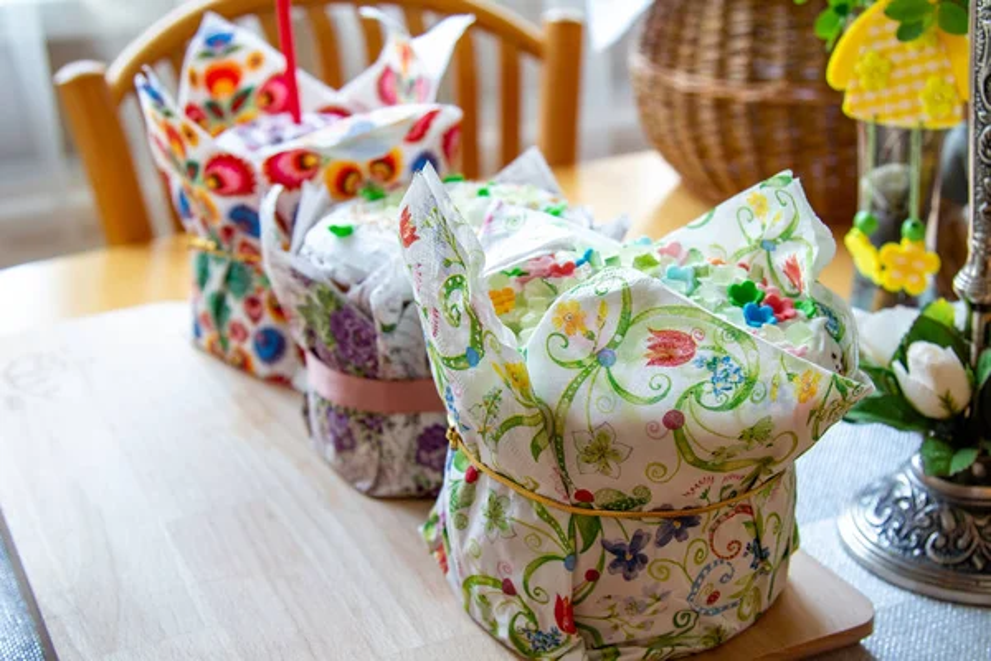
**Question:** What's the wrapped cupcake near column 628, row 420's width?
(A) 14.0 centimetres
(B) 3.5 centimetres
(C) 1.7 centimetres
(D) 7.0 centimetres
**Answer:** A

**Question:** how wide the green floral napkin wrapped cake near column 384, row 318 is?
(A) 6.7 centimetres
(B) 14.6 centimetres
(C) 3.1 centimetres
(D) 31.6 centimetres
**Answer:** B

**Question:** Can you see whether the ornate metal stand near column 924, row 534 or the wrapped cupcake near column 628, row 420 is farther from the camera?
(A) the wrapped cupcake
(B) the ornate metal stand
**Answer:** B

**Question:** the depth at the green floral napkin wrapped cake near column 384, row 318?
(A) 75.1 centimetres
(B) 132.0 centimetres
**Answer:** A

